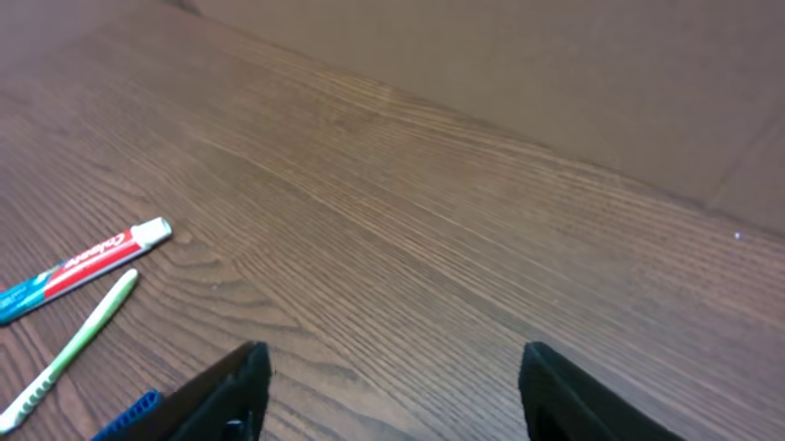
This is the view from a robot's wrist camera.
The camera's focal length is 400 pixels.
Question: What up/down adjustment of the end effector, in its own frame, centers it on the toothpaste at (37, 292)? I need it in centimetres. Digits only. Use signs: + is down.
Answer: 10.4

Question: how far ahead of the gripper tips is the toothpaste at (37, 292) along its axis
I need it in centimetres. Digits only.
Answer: 17.5

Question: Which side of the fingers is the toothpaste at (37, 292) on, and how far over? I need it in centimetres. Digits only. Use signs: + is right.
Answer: -26.8

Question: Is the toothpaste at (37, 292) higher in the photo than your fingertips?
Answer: yes

